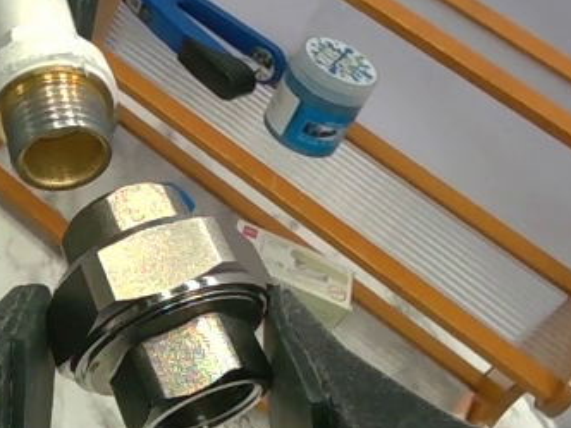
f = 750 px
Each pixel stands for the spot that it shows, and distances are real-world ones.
How far off is the point at (308, 329) from the point at (64, 174)? A rough figure will do. Tell me briefly. Best guess: 58 millimetres.
How do the point at (50, 253) and the point at (389, 299) compare, which is closer to the camera? Tell me briefly. That would be the point at (50, 253).
If you stretched a string from the point at (50, 253) straight to the point at (434, 140), how long would it be? A rough figure will do. Tell me briefly. Estimated: 388 millimetres.
How far does the point at (64, 174) lie from the point of view of this shot? A rough figure will do. Tell me briefly. The point at (64, 174) sits about 142 millimetres away.
